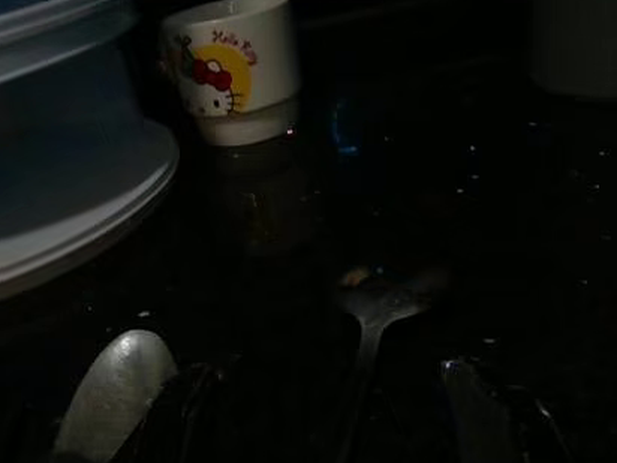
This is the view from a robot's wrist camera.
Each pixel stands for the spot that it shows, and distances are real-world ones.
Input: Work out how far the spot at (608, 432) is from the spot at (283, 107).
Output: 28.8 cm
Input: Between the spot at (50, 343) and the spot at (283, 107), which is nearer the lens?
Output: the spot at (50, 343)
Input: Estimate depth: the spot at (47, 219).
Output: 32.3 cm
Input: Would you say the spot at (614, 57) is behind the spot at (608, 432), depth-wise, from the camera's view?
Output: yes
